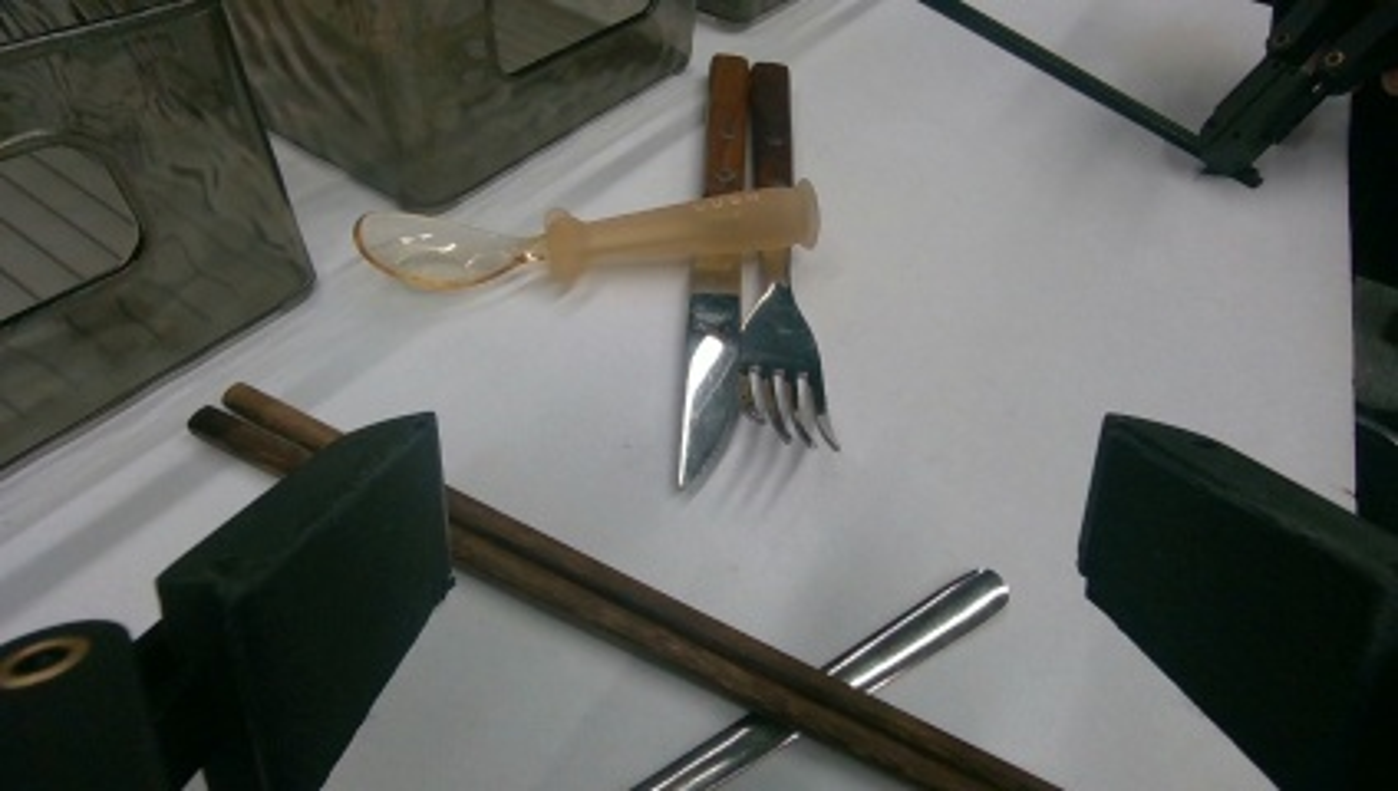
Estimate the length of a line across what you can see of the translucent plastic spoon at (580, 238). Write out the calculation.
Actual size ≈ 12.8 cm
Edges: (365, 255), (819, 221)
Size in pixels = √((819 − 365)² + (255 − 221)²) = 455 px
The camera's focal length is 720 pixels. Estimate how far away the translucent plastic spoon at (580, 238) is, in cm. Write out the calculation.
Distance = focal length × actual size / size in pixels = 720 × 12.8 / 455 = 20.3 cm
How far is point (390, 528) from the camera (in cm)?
7.7
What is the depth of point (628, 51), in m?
0.259
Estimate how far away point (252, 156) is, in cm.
16.1
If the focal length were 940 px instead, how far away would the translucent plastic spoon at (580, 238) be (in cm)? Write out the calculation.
Distance = focal length × actual size / size in pixels = 940 × 12.8 / 455 = 26.4 cm
